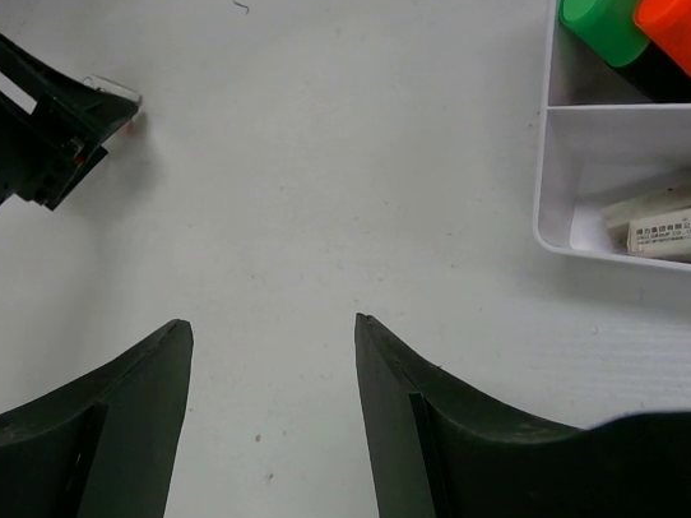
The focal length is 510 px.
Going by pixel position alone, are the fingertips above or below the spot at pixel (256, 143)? below
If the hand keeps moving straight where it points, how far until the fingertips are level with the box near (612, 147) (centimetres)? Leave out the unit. 8.4
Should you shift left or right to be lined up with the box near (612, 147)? right
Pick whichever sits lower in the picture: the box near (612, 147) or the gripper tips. the gripper tips
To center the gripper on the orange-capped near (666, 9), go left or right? right
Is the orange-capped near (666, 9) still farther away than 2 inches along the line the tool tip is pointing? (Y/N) Y
